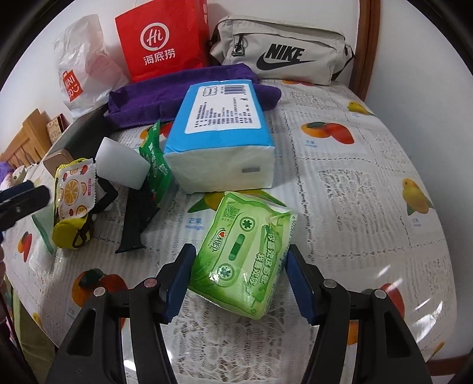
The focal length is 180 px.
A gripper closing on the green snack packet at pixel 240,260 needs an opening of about 49 millimetres.
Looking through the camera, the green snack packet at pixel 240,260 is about 97 millimetres away.
